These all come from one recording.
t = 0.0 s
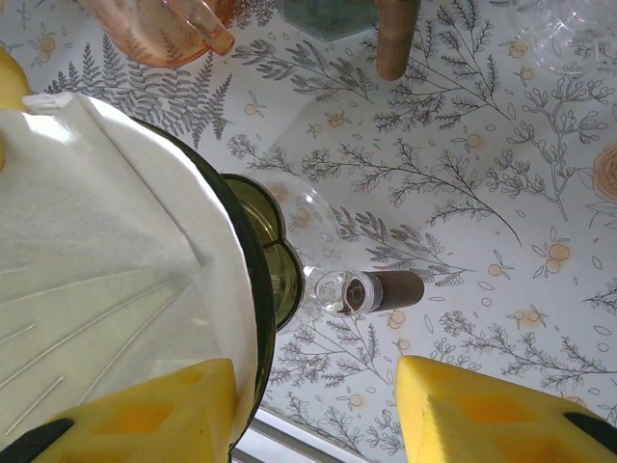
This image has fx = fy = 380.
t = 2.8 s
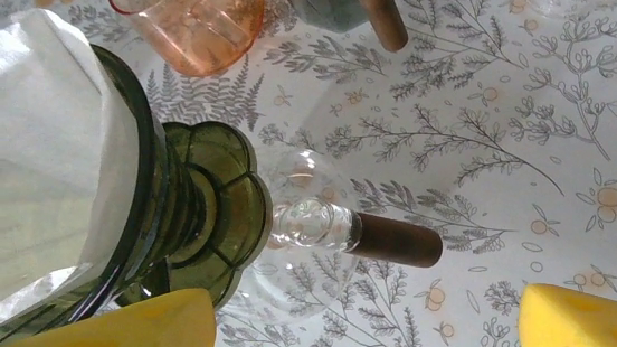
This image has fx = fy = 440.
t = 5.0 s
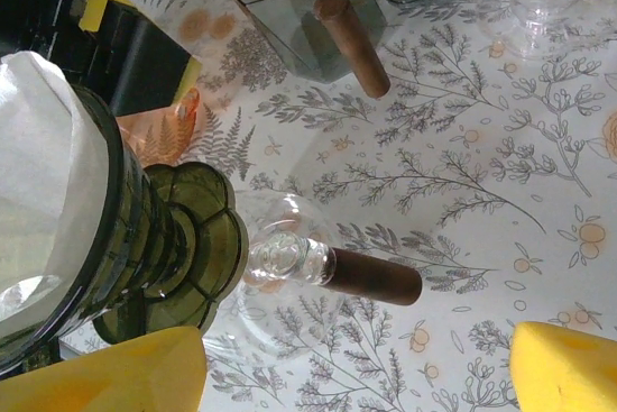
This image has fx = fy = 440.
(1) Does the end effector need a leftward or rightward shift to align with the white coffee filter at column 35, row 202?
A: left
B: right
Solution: A
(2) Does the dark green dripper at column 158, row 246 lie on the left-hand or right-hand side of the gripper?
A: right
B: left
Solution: B
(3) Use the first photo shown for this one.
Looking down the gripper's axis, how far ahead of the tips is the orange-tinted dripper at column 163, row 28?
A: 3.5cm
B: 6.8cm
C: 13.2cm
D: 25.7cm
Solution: D
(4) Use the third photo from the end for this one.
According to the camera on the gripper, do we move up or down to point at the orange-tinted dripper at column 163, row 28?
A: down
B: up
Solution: B
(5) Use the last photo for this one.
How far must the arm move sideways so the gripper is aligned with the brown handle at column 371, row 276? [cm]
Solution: 0.9cm to the right.
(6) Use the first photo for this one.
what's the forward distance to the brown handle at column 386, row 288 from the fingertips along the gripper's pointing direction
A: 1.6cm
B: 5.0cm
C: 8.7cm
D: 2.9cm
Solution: C
